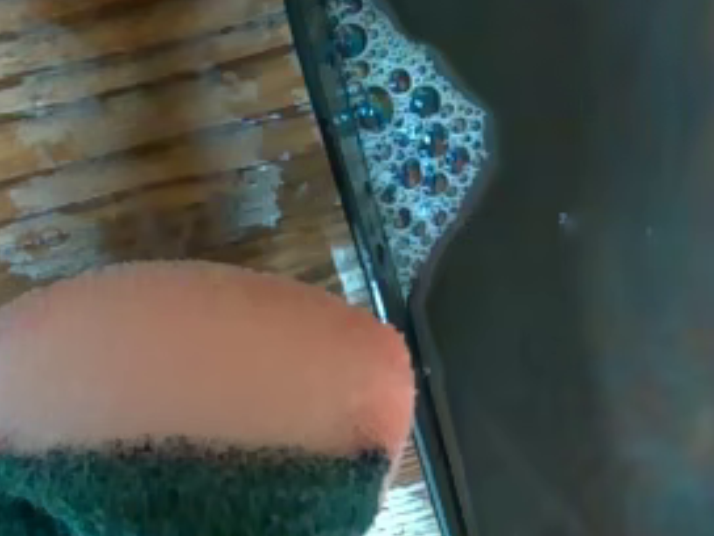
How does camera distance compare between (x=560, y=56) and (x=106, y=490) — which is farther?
(x=560, y=56)

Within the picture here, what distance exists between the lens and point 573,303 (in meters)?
0.163

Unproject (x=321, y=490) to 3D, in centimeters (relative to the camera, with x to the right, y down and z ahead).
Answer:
(-0.3, 2.0, 7.6)

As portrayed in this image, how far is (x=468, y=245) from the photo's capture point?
0.152 metres

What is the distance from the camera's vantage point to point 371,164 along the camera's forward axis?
14.0 centimetres

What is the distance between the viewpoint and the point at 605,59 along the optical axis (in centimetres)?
14.1

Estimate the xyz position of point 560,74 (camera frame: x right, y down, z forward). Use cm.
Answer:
(3.1, -3.0, 14.1)

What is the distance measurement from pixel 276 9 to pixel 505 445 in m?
0.098

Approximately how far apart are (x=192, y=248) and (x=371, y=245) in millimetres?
30

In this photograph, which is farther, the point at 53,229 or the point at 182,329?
the point at 53,229

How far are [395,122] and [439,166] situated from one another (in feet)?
0.038

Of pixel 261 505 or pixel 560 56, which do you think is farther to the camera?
pixel 560 56

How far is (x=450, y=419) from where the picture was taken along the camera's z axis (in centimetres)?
17.0

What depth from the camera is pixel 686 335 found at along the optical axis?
0.173m

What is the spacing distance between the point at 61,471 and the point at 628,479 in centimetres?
14.6

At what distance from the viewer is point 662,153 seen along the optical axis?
15.2 centimetres

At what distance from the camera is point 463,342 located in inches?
6.40

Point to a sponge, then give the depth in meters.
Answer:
(171, 387), 0.074 meters
